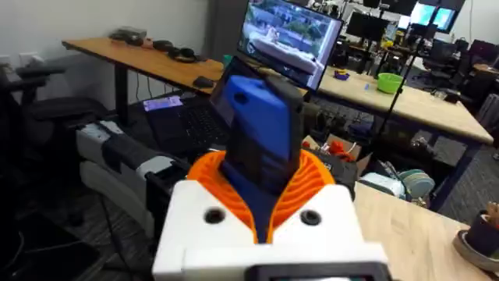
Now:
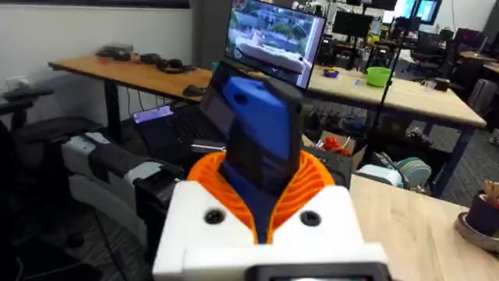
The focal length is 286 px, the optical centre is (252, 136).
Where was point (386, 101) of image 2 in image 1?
[394, 109]
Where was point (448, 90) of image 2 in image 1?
[458, 102]
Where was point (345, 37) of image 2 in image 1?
[359, 39]
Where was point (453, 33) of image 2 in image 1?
[468, 44]
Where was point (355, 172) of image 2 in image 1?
[359, 179]
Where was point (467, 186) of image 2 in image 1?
[467, 201]
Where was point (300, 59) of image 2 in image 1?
[313, 60]
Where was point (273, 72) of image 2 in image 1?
[285, 70]
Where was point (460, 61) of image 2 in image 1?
[472, 73]
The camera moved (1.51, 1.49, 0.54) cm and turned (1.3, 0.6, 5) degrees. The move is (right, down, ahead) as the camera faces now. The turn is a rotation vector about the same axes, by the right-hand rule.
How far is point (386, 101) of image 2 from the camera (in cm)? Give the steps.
Match in image 1: (394, 109)
Lens distortion: small
With the camera's turn undone = (394, 109) rotated by (-1.3, -0.6, -5) degrees = (387, 104)
Disparity in y = 104 - 101 = 3 px, too small to triangulate
Depth: about 199.0 cm
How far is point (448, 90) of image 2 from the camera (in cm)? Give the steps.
Match in image 1: (458, 102)
Lens distortion: small
With the camera's turn undone = (458, 102) rotated by (-1.3, -0.6, -5) degrees = (449, 91)
Disparity in x = 449 - 448 = 1 px, too small to triangulate
Depth: about 259.3 cm
